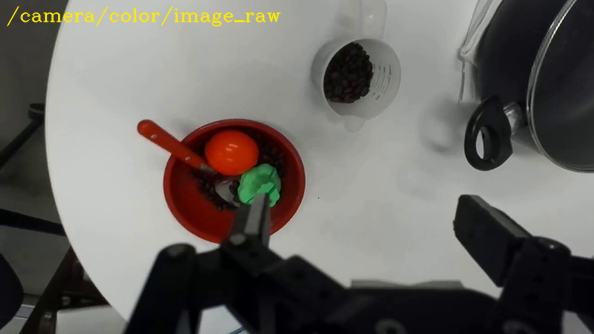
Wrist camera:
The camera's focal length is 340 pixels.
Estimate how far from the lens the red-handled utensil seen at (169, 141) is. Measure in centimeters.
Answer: 34.1 centimeters
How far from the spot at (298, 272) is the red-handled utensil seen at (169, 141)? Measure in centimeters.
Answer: 28.6 centimeters
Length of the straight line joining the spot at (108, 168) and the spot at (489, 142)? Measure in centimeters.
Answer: 45.5 centimeters
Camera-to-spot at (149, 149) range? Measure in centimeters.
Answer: 42.3 centimeters
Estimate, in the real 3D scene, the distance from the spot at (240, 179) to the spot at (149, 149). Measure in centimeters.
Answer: 11.8 centimeters
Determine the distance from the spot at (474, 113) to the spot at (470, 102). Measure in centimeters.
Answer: 11.5 centimeters
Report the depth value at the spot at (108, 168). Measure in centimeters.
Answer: 42.6 centimeters
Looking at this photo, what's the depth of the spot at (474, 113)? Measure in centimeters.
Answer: 36.2 centimeters
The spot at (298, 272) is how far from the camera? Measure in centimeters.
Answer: 9.2 centimeters
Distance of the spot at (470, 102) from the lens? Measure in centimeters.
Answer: 46.3 centimeters
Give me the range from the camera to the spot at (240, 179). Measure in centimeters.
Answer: 44.7 centimeters
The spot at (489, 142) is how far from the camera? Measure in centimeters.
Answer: 38.2 centimeters
